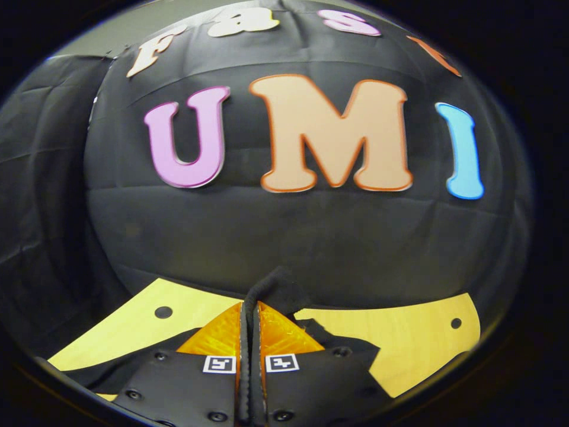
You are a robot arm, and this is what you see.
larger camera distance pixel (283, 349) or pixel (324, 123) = pixel (324, 123)
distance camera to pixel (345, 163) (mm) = 416
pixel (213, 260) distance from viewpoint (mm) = 534
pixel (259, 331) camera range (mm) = 90
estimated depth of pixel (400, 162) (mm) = 389
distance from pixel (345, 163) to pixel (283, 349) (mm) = 421
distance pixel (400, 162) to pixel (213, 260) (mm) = 590
